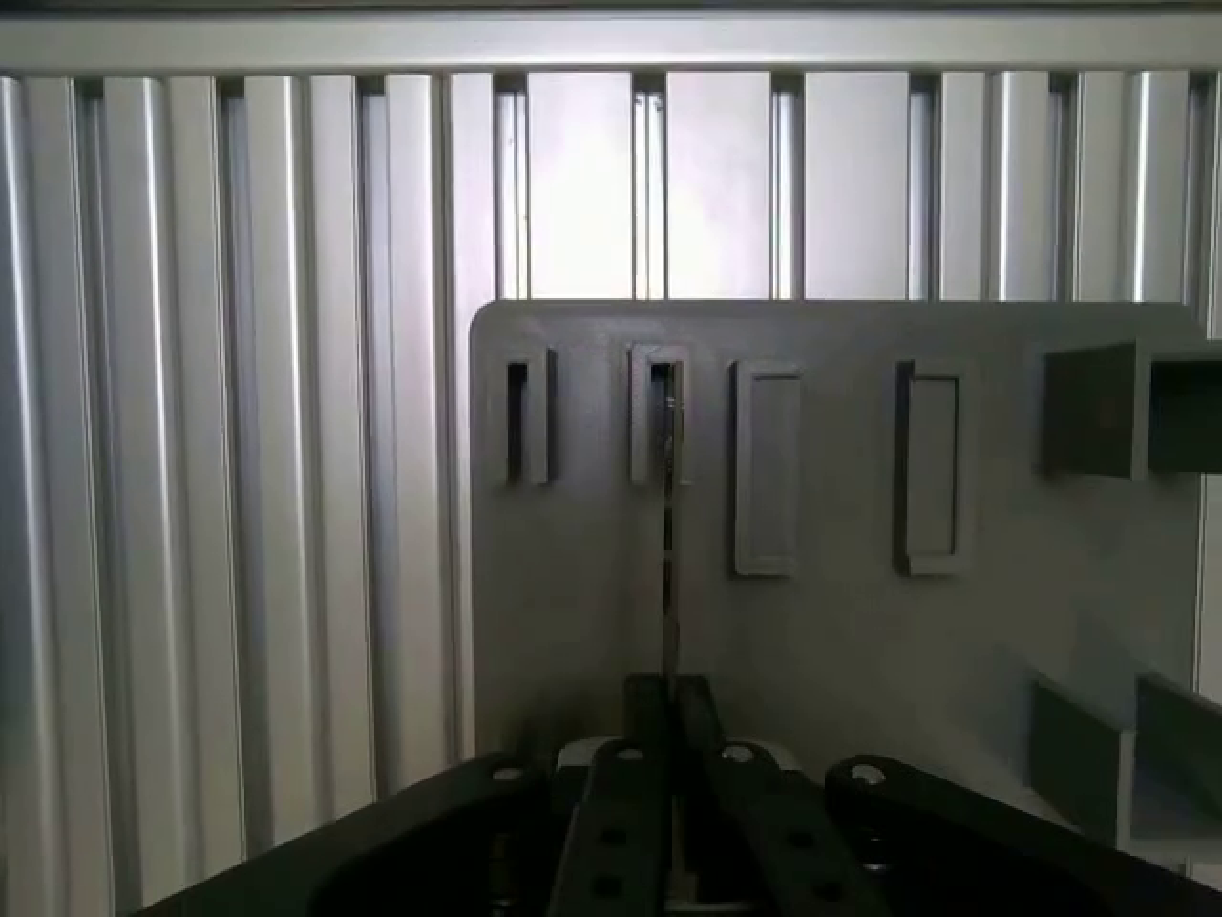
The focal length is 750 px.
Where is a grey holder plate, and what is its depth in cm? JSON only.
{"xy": [884, 564], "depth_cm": 21.3}
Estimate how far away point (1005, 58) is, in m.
0.21
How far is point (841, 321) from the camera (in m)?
0.21
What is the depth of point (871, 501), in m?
0.21
